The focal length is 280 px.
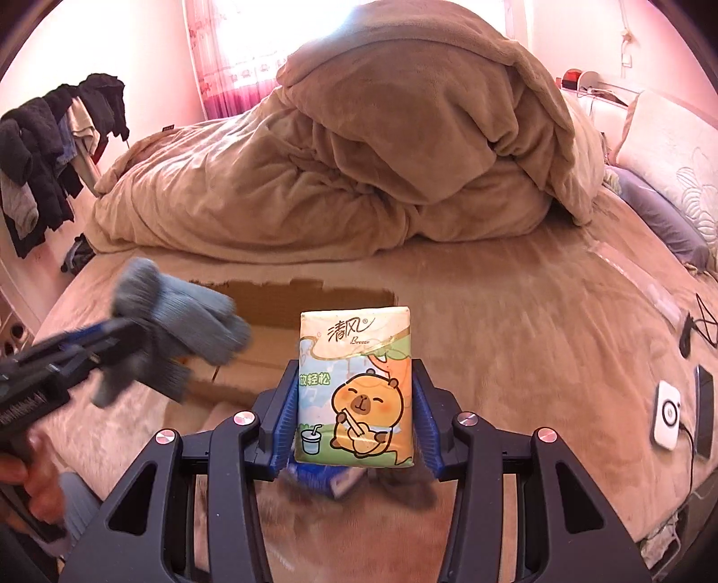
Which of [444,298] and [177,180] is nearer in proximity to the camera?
[444,298]

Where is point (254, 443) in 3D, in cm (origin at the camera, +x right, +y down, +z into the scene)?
(-3.0, 4.4, 7.0)

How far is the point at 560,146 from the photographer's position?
0.271 metres

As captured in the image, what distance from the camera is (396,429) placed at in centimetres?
9.0

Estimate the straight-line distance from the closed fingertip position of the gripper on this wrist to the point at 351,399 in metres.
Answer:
0.033

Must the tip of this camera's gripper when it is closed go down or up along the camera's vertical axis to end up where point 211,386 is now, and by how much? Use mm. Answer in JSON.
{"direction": "down", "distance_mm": 42}

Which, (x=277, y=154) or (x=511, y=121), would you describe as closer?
(x=511, y=121)

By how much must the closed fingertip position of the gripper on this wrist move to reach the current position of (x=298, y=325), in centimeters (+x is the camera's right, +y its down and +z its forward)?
(-6.7, -0.1, 18.6)

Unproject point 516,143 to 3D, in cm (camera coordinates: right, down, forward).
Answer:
(22.1, -20.6, 29.0)

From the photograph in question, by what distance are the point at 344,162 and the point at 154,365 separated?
33.0 centimetres

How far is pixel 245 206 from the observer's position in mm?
379

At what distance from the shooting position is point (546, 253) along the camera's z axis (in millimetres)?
400

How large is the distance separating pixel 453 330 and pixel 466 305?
0.153 feet

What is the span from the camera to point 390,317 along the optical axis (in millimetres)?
110

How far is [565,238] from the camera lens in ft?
1.399

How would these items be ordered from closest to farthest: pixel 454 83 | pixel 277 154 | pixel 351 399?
pixel 351 399
pixel 454 83
pixel 277 154

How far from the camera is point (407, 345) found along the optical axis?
0.105m

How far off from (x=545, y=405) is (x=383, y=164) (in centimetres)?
35.5

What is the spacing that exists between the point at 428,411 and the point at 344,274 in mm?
326

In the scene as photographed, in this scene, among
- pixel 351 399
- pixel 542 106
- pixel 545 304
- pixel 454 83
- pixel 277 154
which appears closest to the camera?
pixel 351 399

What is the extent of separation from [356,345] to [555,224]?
577 mm

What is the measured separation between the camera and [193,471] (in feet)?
0.206

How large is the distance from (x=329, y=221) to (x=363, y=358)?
1.078 feet

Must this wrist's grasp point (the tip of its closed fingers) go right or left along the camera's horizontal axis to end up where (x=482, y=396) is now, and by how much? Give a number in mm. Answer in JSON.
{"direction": "right", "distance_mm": 126}

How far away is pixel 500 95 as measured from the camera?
0.689 feet

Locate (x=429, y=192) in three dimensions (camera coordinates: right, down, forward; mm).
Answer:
(99, -136, 342)

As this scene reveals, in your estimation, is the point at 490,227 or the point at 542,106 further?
the point at 490,227
